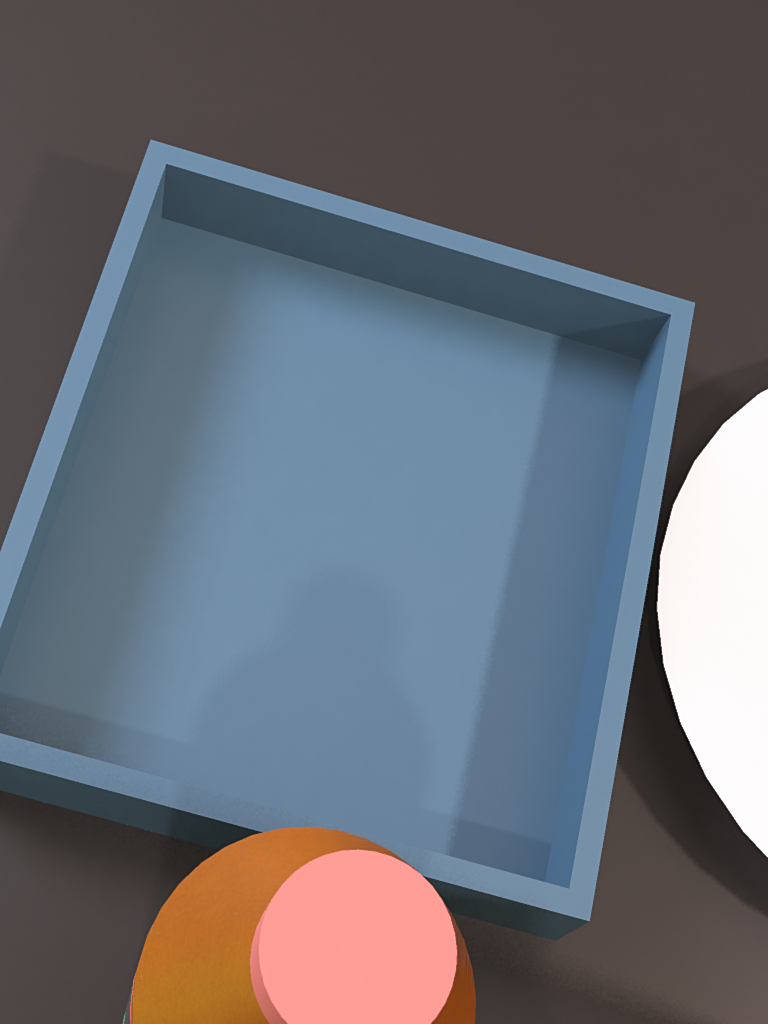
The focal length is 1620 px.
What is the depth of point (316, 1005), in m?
0.238
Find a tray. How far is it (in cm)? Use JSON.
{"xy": [342, 539], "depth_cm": 47.1}
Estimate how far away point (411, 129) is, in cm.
53.8
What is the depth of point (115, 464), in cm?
46.8
